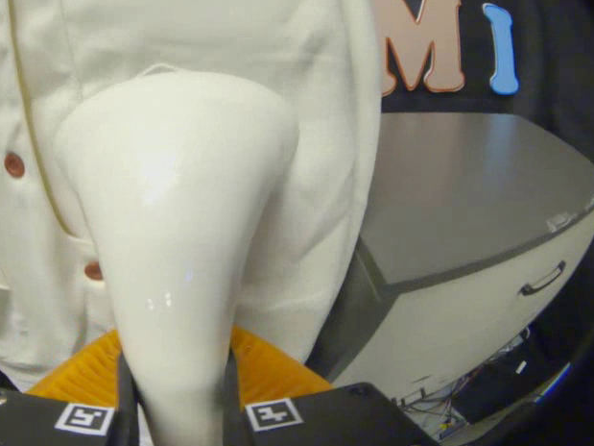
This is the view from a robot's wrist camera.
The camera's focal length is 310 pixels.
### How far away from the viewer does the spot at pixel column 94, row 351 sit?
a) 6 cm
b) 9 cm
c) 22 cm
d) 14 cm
b)

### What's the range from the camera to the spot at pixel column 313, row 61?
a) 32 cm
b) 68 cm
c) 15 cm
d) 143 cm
c)

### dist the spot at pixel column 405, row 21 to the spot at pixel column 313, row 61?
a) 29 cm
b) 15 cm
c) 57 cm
c)

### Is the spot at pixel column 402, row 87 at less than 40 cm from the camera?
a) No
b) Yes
a)

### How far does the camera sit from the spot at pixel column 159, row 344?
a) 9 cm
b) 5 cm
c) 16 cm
a)

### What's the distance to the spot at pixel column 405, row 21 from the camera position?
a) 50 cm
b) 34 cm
a)

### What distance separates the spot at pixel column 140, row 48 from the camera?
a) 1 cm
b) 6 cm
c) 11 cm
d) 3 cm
c)

